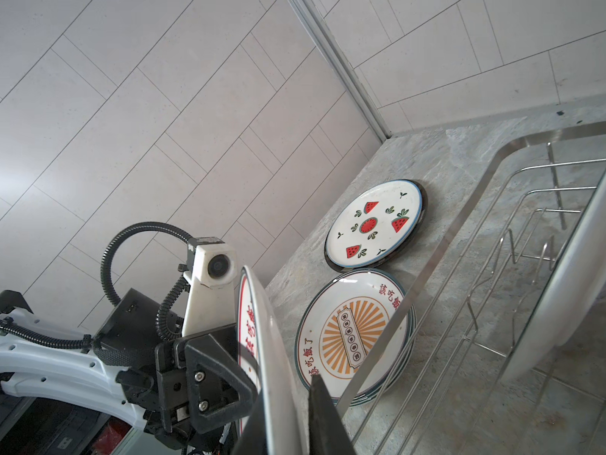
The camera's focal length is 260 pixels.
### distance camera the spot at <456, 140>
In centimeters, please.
54.8 cm

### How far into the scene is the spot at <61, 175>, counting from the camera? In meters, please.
0.548 m

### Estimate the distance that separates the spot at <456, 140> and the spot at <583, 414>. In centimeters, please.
46.0 cm

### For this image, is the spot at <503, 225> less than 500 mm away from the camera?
yes

